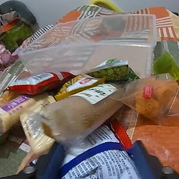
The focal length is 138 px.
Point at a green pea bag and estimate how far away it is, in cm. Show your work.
Position in the image: (112, 71)
Endpoints: (112, 81), (113, 58)
Size in the image = √((113 − 112)² + (81 − 58)²) = 23 px
Physical size ≈ 2.9 cm
Distance = focal length × physical size ÷ size in the image = 138 × 2.9 ÷ 23 = 17.4 cm
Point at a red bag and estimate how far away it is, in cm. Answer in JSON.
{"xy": [39, 82], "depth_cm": 17.6}
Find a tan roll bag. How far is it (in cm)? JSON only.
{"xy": [78, 111], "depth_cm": 10.9}
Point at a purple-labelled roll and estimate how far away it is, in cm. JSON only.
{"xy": [12, 110], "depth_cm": 15.5}
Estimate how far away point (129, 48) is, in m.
0.156
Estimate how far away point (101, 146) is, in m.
0.102
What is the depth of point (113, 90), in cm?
14.9
